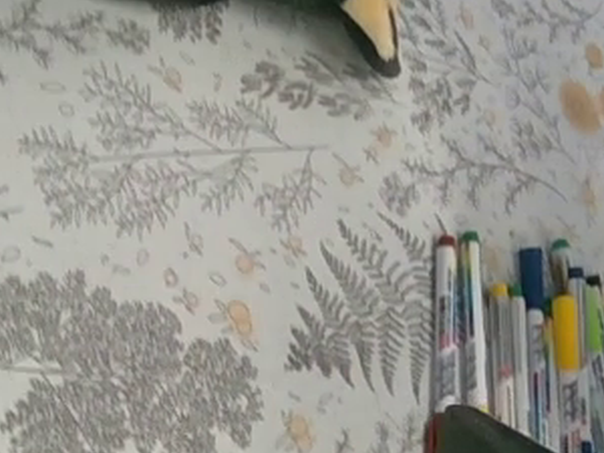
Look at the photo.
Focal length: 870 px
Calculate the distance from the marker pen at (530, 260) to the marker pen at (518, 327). ~5 cm.
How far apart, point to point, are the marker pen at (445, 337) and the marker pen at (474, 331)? ~2 cm.
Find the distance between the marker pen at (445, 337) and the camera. ~46 cm.
